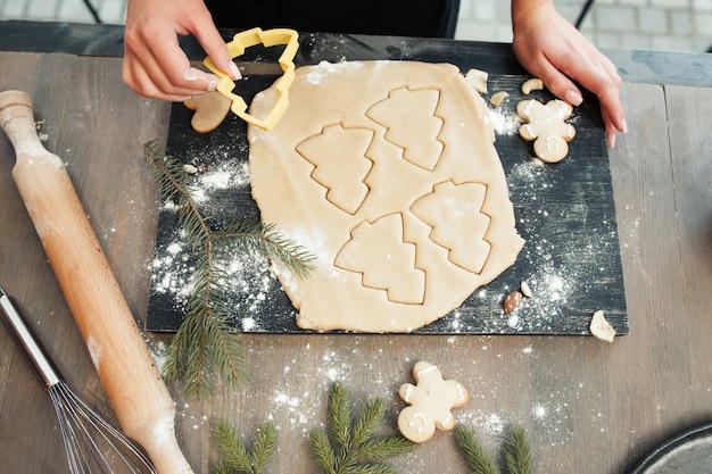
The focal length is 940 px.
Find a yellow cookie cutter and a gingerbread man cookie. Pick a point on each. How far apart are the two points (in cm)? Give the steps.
Yellow cookie cutter: pixel (279, 85), depth ≈ 93.4 cm
Gingerbread man cookie: pixel (429, 402), depth ≈ 89.7 cm
Difference in the image plane ≈ 34.1 cm
Depth difference = 93.4 - 89.7 = 3.7 cm
Total distance = √(difference in the image plane² + depth difference²) = √(34.1² + 3.7²) = 34.3 cm
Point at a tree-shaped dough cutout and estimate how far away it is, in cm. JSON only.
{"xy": [457, 222], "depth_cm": 93.8}
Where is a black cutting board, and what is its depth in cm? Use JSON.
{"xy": [536, 196], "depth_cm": 96.1}
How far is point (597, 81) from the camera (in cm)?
97.1
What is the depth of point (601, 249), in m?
0.947
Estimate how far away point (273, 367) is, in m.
0.916
